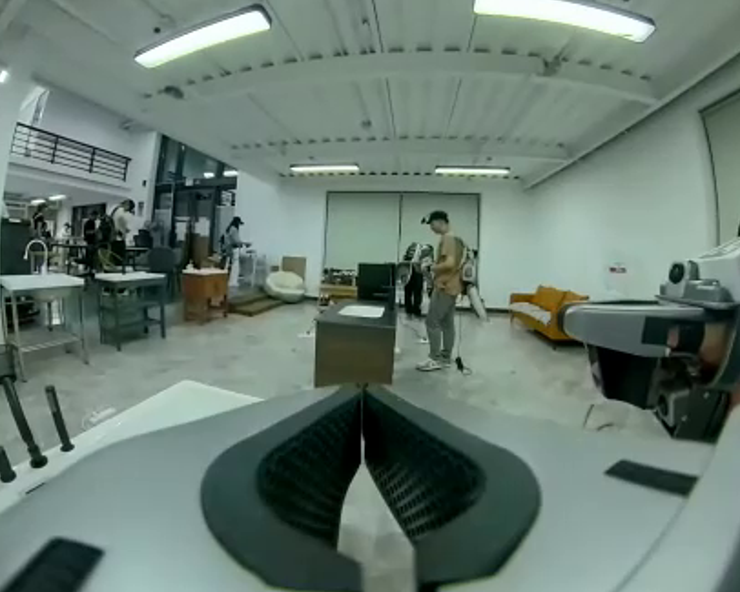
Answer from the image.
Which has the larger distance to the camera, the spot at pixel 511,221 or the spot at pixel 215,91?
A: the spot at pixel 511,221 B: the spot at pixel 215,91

A

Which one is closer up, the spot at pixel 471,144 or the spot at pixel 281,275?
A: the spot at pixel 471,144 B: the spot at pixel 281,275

A

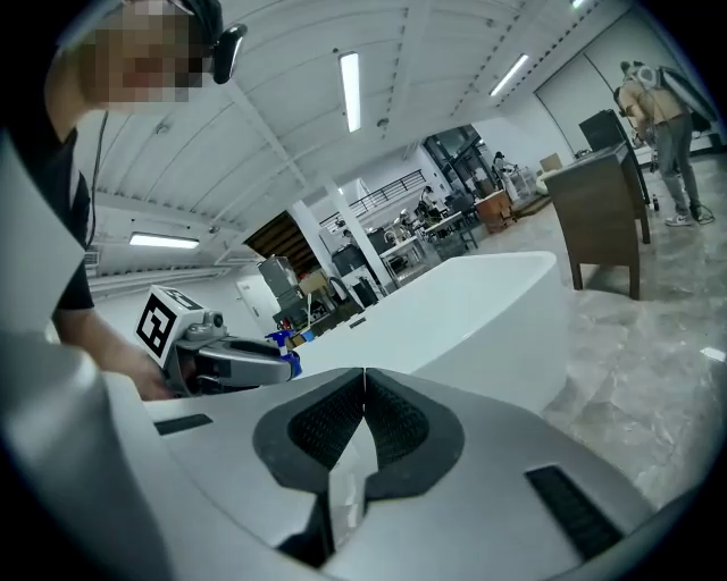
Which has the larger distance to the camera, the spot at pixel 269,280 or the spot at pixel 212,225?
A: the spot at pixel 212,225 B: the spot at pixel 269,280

B

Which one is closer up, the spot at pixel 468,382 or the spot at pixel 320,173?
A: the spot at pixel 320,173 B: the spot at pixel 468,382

B

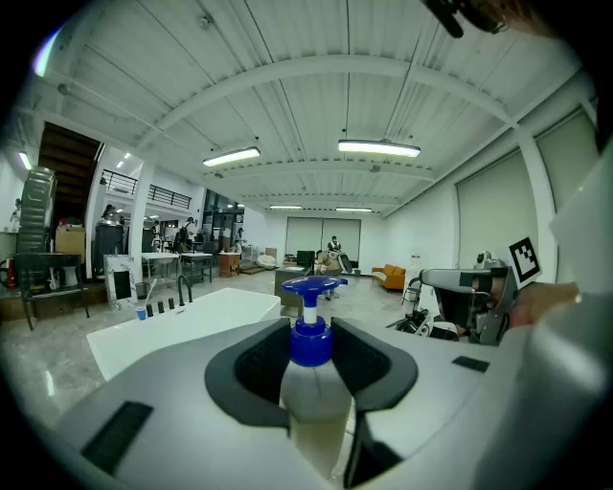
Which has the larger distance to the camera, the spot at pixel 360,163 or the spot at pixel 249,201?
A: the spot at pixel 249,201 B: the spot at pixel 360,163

A

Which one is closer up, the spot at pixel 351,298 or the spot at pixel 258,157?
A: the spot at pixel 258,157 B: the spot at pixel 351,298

A

